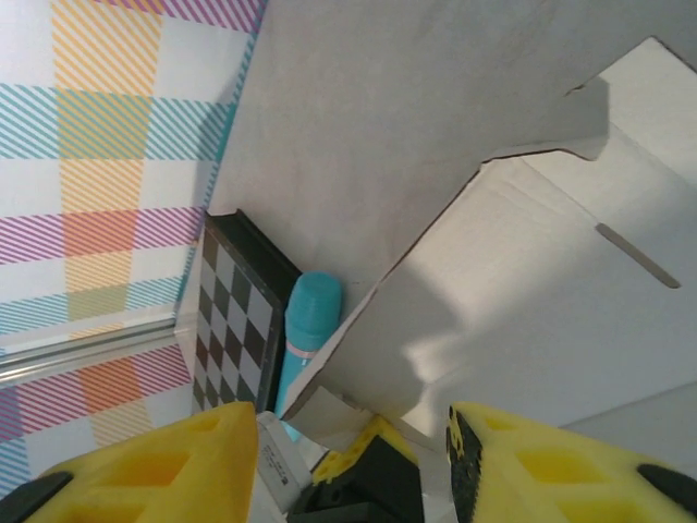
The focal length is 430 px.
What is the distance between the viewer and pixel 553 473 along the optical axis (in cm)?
7.2

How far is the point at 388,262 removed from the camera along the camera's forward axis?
31.9 centimetres

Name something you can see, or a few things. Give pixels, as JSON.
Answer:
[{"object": "box panel", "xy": [523, 305]}]

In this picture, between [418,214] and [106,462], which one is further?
[418,214]

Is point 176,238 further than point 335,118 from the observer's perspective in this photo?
Yes

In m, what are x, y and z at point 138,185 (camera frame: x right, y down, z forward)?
(-0.260, -0.098, 0.540)

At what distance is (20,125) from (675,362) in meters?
0.544

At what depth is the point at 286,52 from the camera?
381mm

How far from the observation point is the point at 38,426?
678 mm

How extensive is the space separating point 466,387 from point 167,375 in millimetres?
702

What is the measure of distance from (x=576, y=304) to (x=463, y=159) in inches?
4.07

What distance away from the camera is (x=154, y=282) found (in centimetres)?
72.3

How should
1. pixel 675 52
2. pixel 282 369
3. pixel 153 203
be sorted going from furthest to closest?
pixel 153 203, pixel 282 369, pixel 675 52

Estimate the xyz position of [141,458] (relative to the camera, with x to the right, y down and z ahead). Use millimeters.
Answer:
(-34, 33, 71)

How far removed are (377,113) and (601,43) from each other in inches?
5.81

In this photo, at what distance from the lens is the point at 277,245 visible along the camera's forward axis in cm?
44.4

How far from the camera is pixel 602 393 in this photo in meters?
0.212

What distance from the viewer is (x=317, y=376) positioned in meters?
0.262
